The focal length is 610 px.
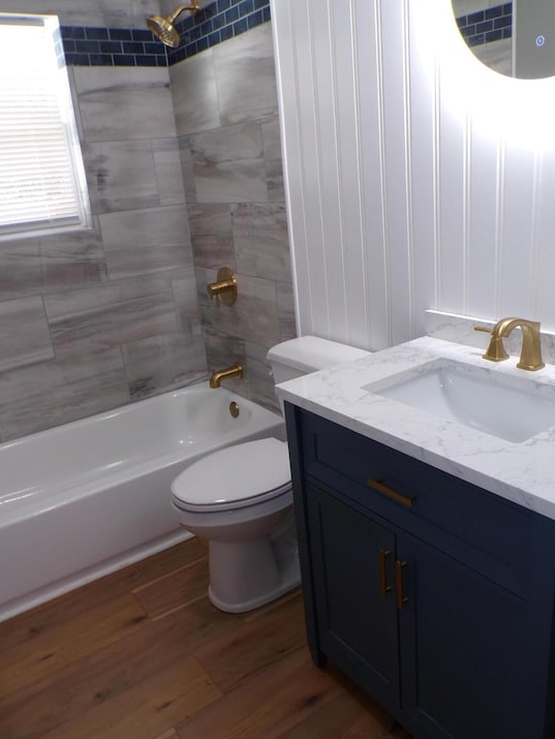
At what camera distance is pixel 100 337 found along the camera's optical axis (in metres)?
2.84

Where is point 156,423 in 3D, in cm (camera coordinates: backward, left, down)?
(-302, 60, 26)

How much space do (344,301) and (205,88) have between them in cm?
116

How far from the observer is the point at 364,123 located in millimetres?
1785

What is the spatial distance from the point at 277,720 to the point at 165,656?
441mm

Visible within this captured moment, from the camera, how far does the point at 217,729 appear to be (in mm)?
1654

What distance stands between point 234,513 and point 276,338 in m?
0.85

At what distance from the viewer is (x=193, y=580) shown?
2259 millimetres

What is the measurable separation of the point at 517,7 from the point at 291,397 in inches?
39.9

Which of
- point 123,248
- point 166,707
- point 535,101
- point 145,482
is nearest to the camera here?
point 535,101

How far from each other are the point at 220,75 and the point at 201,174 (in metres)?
0.46

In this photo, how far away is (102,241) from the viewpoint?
2.75 m

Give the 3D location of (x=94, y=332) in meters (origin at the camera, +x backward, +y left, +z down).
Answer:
(-2.81, 0.84, -0.17)

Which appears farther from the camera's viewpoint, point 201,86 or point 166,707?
point 201,86

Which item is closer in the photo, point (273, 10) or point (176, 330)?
point (273, 10)

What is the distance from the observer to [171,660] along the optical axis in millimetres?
1904

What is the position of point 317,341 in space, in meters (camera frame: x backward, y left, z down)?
(-2.14, -0.14, -0.10)

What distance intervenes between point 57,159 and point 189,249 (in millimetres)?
710

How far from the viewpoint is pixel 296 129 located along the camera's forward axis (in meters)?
2.05

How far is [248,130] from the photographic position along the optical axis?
229 cm

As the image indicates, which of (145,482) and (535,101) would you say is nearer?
(535,101)

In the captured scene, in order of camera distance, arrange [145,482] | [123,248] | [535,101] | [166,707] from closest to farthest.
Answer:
[535,101]
[166,707]
[145,482]
[123,248]

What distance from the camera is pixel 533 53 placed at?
1.32 m
